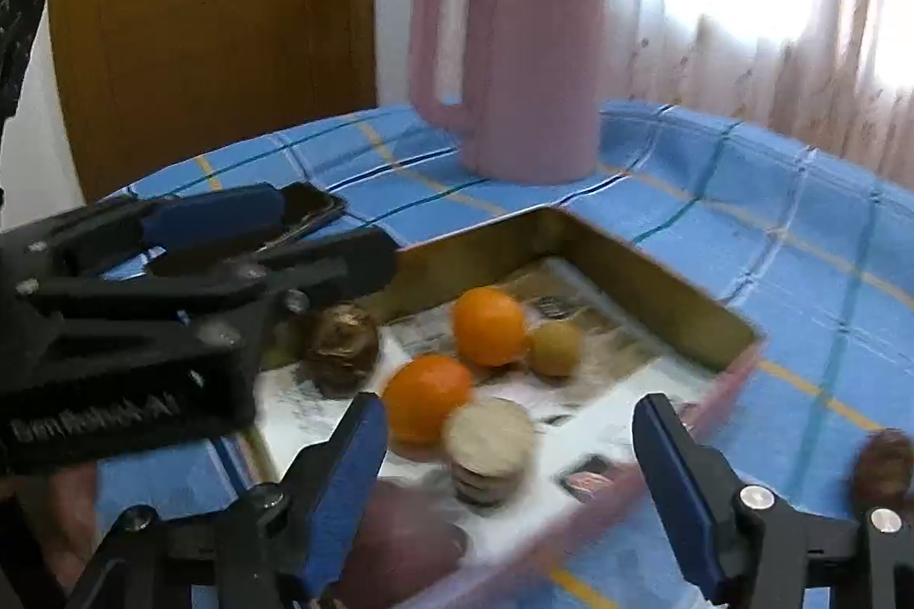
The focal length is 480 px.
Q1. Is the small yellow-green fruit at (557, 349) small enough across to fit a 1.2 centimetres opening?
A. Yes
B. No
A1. B. No

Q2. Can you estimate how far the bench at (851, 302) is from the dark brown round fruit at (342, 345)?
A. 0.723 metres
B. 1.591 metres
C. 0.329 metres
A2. C. 0.329 metres

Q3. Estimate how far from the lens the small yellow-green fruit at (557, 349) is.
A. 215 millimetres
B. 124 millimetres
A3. A. 215 millimetres

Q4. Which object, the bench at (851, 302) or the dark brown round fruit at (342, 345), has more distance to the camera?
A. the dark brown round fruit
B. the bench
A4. B. the bench

